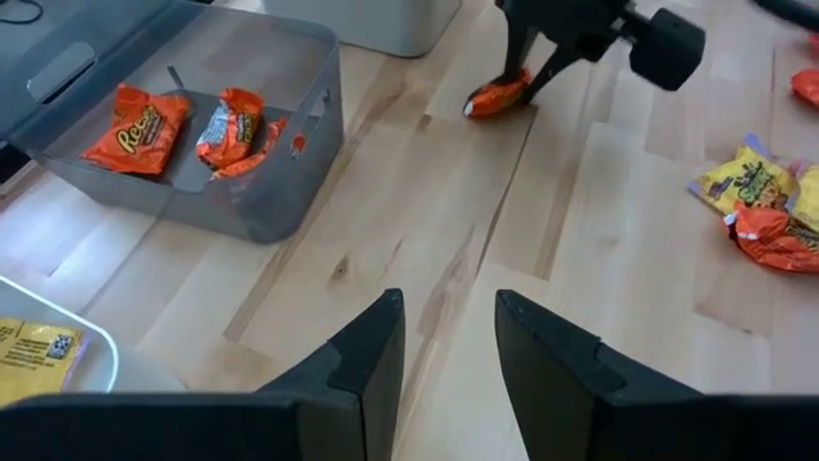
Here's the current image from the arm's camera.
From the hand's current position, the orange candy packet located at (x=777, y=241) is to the right.
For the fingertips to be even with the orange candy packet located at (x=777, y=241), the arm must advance 148 millimeters.
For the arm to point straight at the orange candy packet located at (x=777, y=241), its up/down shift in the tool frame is 37 millimeters down.
